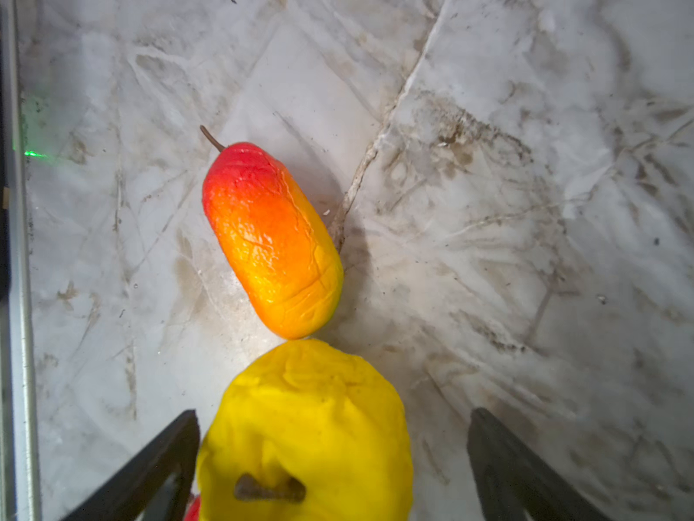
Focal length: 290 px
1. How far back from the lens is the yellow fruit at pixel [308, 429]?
Seen from the camera, the yellow fruit at pixel [308, 429] lies at a depth of 73 mm.
